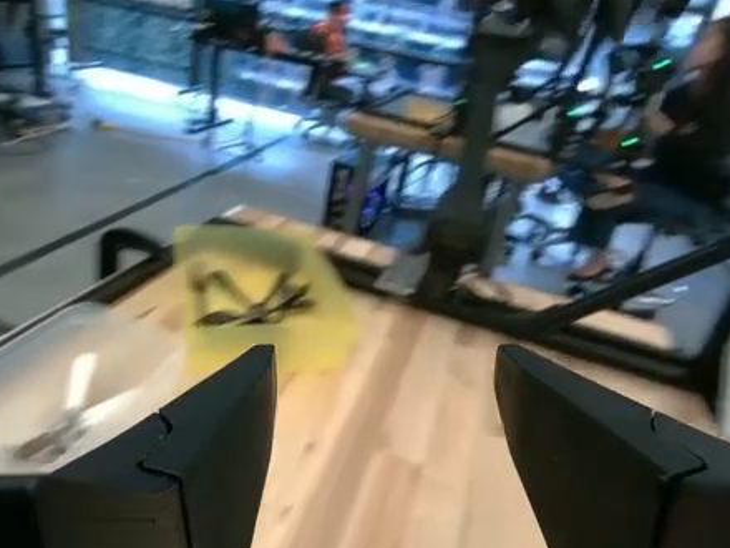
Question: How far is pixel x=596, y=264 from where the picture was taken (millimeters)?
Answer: 2630 millimeters

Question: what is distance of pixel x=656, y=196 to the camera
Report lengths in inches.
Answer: 91.7 inches

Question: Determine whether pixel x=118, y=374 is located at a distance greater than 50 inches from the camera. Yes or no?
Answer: no

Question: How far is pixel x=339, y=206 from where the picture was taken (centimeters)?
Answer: 262.9 centimeters

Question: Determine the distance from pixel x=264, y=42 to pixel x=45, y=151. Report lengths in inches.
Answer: 69.6 inches

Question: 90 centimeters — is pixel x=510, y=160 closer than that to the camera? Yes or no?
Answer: no

